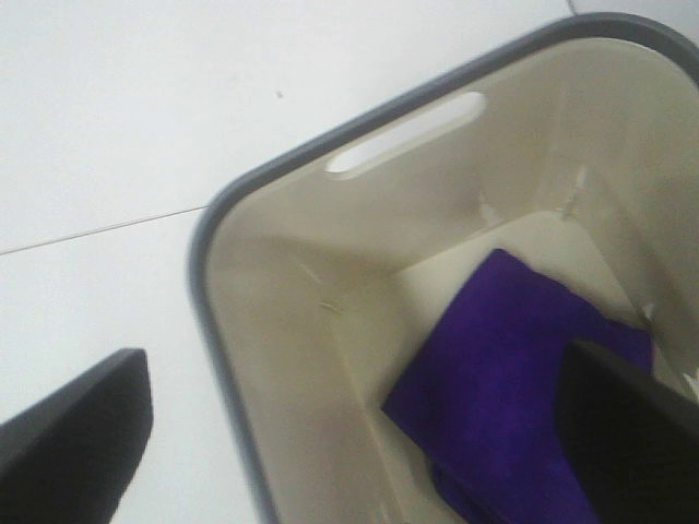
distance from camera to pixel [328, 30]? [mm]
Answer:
521 mm.
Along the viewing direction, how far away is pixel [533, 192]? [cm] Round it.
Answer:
41 cm.
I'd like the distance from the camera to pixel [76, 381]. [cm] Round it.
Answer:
10 cm.
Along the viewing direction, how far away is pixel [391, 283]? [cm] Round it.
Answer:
44 cm.
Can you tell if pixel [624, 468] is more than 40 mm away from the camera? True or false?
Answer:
True.
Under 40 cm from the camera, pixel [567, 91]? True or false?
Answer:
True.
